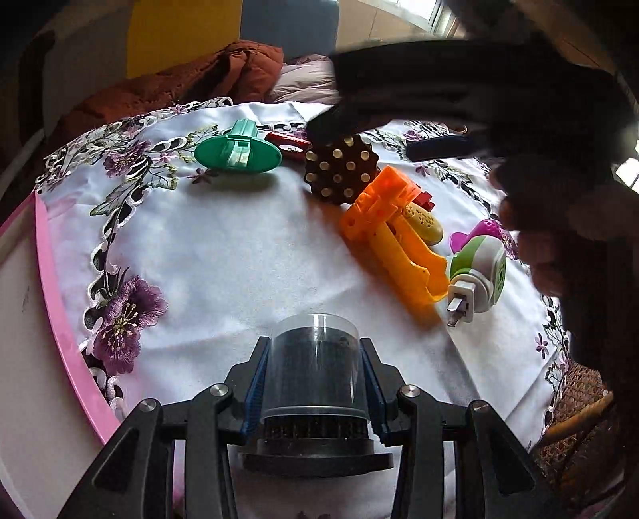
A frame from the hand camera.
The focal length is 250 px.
Out of the spot at pixel (248, 78) and the spot at pixel (354, 480), which is closer in?
The spot at pixel (354, 480)
Please give distance of the spot at pixel (118, 175) from the spot at pixel (393, 474). Answer in meters.
0.330 m
In this picture, how far from the camera is the spot at pixel (200, 299), in meters?
0.129 m
In this picture, how far from the camera is the spot at pixel (419, 308), in meters?
0.154 m
is the spot at pixel (380, 158) behind the spot at pixel (118, 175) depth-wise
Return a boolean.
True
